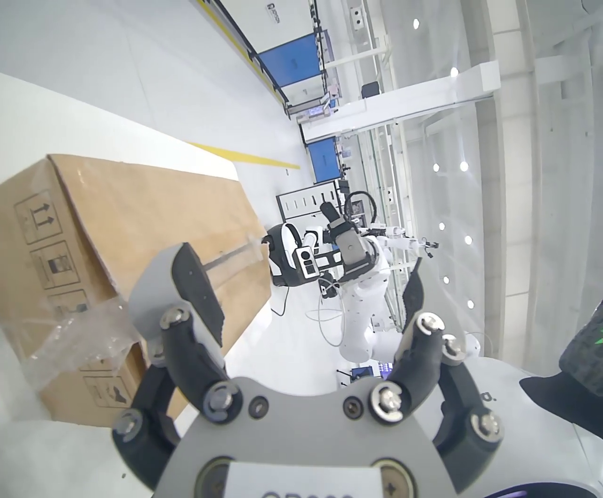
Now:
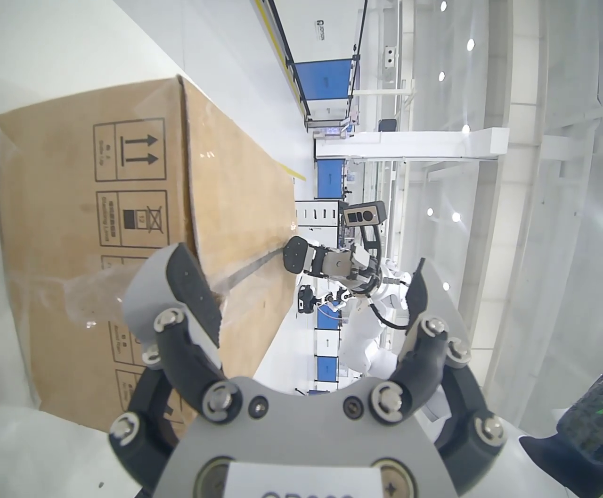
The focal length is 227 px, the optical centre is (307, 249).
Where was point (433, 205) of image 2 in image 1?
[438, 160]
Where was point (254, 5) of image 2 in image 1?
[202, 9]
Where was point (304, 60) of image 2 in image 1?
[266, 48]
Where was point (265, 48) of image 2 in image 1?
[225, 48]
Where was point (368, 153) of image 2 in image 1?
[357, 123]
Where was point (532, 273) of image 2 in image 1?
[553, 206]
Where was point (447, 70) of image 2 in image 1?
[421, 16]
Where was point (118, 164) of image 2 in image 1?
[34, 229]
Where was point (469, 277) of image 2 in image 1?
[490, 225]
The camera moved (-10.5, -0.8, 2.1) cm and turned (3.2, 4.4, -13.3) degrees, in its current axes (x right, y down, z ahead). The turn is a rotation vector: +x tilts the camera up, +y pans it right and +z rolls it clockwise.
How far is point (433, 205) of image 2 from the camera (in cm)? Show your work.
Match in image 1: (438, 160)
Lens distortion: small
Corrected for the turn = (438, 160) rotated by (-3.2, -4.4, 13.3) degrees = (428, 206)
Parallax in x = 428 - 433 = -5 px, too small to triangulate
Depth: about 639.9 cm
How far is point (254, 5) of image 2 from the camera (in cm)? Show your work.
Match in image 1: (202, 9)
Lens distortion: too large to triangulate
Depth: about 202.2 cm
